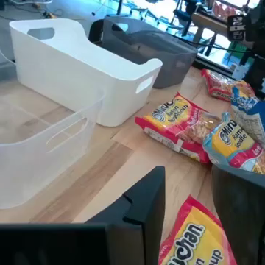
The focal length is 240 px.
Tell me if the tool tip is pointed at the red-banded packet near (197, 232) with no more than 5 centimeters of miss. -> no
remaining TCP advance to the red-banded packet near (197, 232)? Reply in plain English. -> Depth-wise, along the approach, the red-banded packet near (197, 232) lies in front of the fingers by 2.7 inches.
